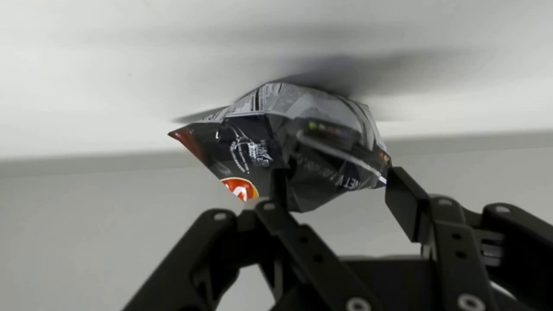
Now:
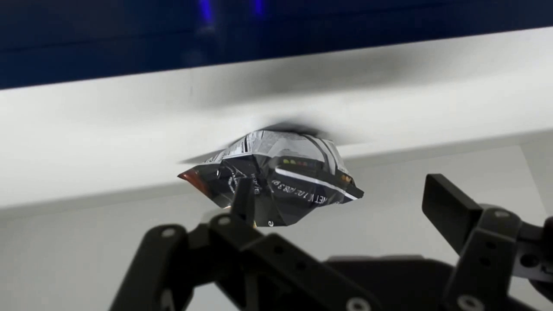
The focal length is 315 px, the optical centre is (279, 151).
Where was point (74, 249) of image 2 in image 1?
[52, 219]
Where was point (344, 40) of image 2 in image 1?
out of view
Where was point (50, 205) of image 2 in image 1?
[25, 166]
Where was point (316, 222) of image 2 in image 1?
[331, 214]
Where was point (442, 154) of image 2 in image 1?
[485, 148]
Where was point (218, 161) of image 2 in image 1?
[220, 120]
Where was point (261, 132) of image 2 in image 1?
[278, 85]
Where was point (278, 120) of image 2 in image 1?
[302, 69]
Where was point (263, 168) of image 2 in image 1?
[279, 133]
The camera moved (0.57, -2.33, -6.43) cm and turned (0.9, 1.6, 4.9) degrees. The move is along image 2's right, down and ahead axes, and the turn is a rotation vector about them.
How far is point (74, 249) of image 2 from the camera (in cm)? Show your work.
Match in image 1: (52, 219)
Lens distortion: small
Corrected for the turn = (52, 219) rotated by (-0.9, -1.6, -4.9) degrees = (44, 246)
Parallax in x = 44 - 74 = -30 px
Pixels from centre = 44 - 279 = -235 px
Depth = (focal length · move right - pixels from centre · move ahead) / parallax = (315 · 0.57 - (-235) · (-6.43)) / (-30) = (179.55 - 1511.05) / (-30) = -1331.5 / (-30) = 44.4 cm
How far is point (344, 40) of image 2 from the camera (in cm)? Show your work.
Match in image 1: out of view, so can't triangulate
Estimated depth ≈ 17.0 cm
